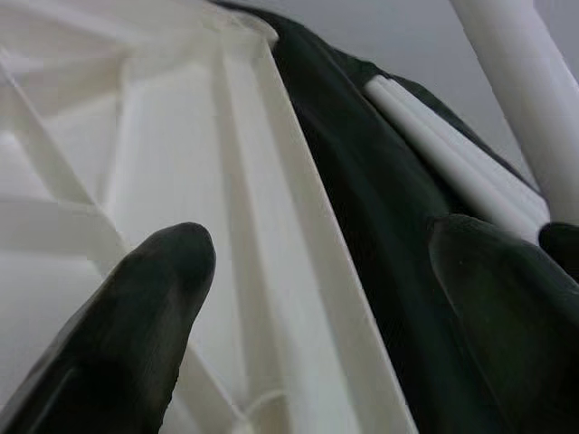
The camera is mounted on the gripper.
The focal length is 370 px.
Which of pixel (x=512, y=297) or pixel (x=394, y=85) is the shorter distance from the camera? pixel (x=512, y=297)
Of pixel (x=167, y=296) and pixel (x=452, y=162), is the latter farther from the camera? yes
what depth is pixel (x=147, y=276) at 70 mm
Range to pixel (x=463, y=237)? 86 mm
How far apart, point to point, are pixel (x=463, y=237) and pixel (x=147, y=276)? 70 mm
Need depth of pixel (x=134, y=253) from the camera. 77 mm
